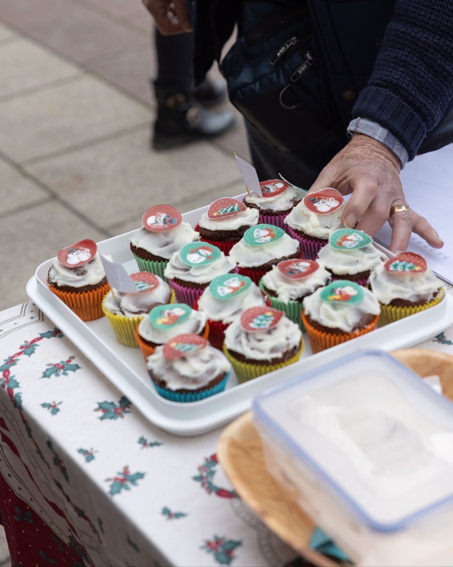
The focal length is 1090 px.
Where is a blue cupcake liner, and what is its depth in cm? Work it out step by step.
Location: (192, 394)
Edges: (159, 395), (224, 388)
Size in the image = √((224 - 159)² + (395 - 388)²) = 65 px
Real size ≈ 5.6 cm
Depth = focal length × real size / size in the image = 1090 × 5.6 / 65 = 93.9 cm
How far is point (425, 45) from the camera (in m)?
1.14
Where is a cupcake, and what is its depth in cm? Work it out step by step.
Location: (188, 368)
Edges: (146, 366), (230, 371)
Size in the image = √((230 - 146)² + (371 - 366)²) = 84 px
Real size ≈ 7.1 cm
Depth = focal length × real size / size in the image = 1090 × 7.1 / 84 = 92.1 cm
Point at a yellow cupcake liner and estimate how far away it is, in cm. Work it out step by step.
Location: (257, 368)
Edges: (234, 368), (298, 359)
Size in the image = √((298 - 234)² + (368 - 359)²) = 65 px
Real size ≈ 5.8 cm
Depth = focal length × real size / size in the image = 1090 × 5.8 / 65 = 97.3 cm
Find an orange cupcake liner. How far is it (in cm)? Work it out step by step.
Location: (332, 337)
Edges: (308, 338), (374, 328)
Size in the image = √((374 - 308)² + (338 - 328)²) = 67 px
Real size ≈ 6.1 cm
Depth = focal length × real size / size in the image = 1090 × 6.1 / 67 = 99.2 cm
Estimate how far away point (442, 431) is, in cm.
78.3
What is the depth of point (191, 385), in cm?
91.6
